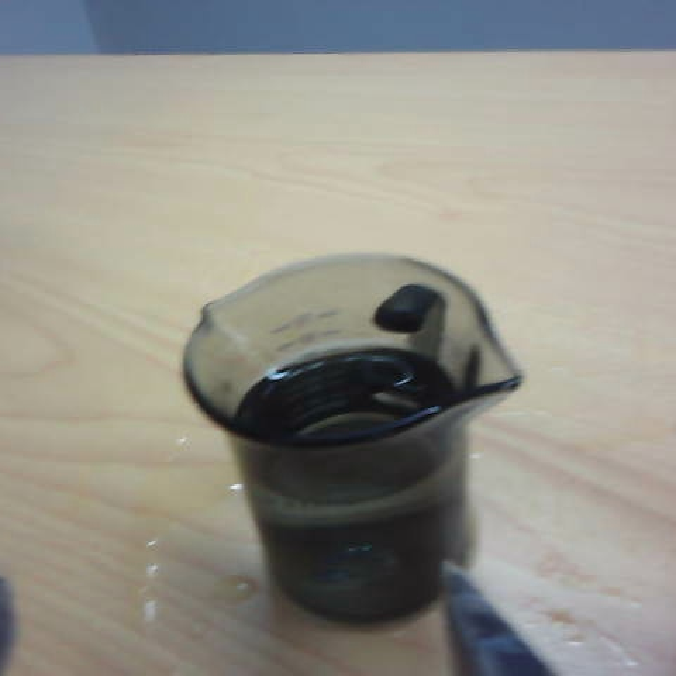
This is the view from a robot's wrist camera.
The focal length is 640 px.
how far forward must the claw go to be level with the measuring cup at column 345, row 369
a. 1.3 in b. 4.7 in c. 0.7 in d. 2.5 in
d
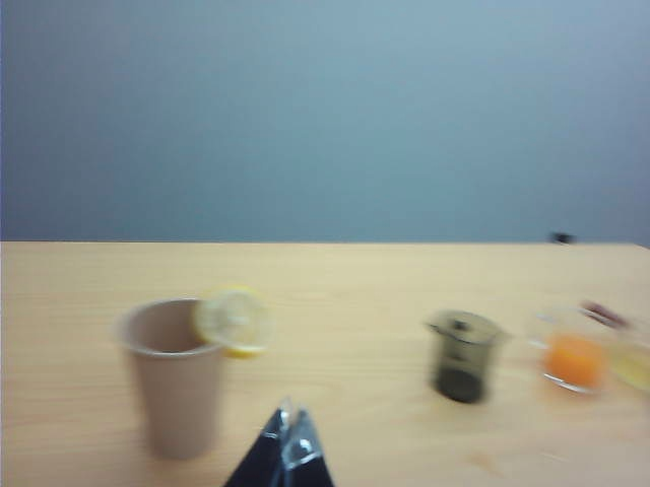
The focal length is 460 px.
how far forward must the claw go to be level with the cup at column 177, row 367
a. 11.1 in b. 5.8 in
b
